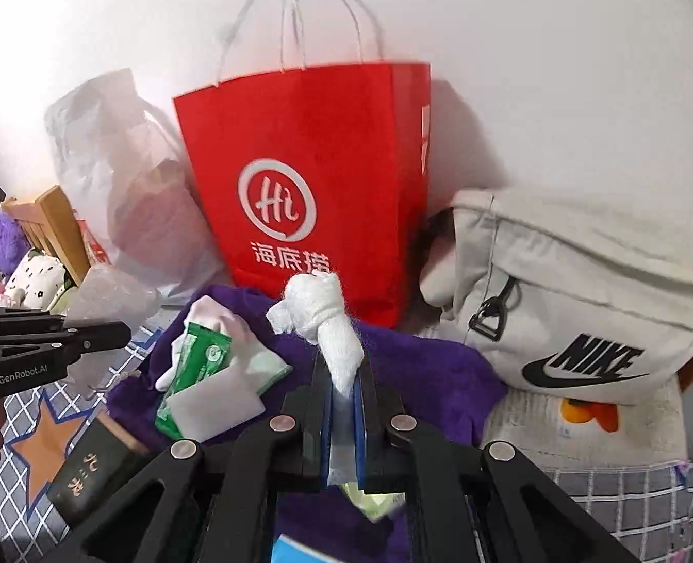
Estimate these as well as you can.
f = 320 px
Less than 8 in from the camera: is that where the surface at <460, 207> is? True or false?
False.
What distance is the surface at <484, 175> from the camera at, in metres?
0.307 m.
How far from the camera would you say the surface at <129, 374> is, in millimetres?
276 mm.
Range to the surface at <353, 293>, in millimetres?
315 mm.
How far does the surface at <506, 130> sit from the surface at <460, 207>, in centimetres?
11.3 cm.
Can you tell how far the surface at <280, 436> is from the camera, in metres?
0.070 m.
